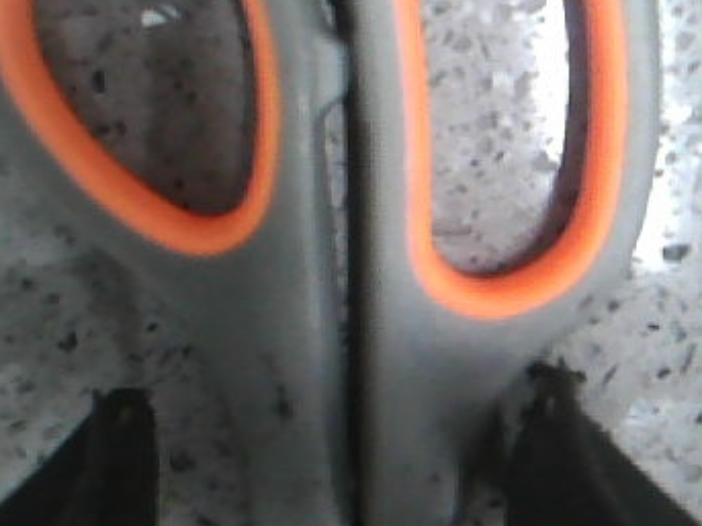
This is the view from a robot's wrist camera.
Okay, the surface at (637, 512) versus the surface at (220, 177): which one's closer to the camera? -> The surface at (637, 512)
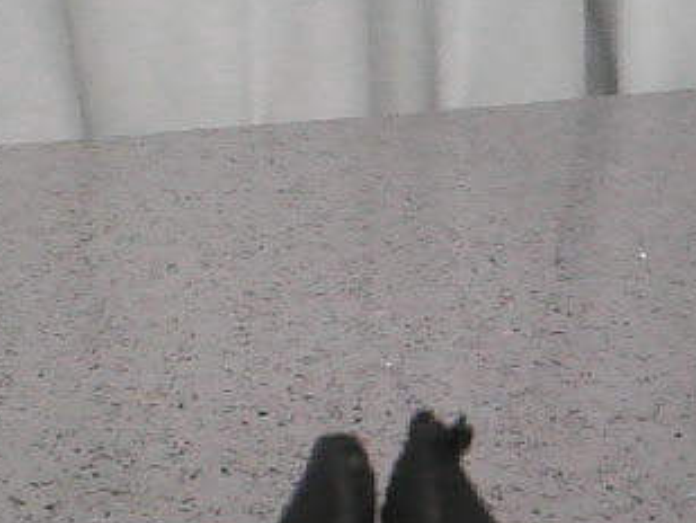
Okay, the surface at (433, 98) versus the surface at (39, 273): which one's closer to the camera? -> The surface at (39, 273)
